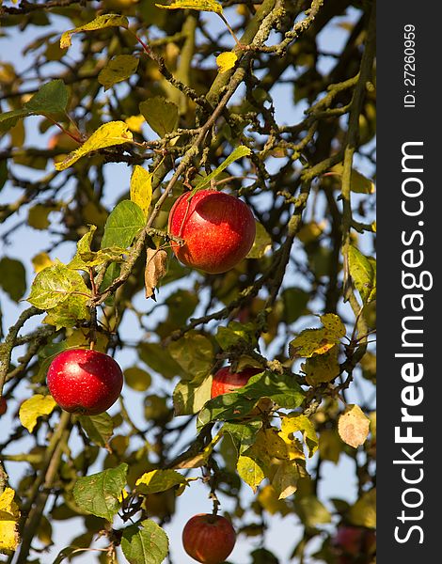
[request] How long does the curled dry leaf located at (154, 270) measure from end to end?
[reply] About 0.039 m.
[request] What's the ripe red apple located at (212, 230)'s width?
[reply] About 0.077 m.
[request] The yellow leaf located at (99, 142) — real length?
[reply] About 0.067 m.
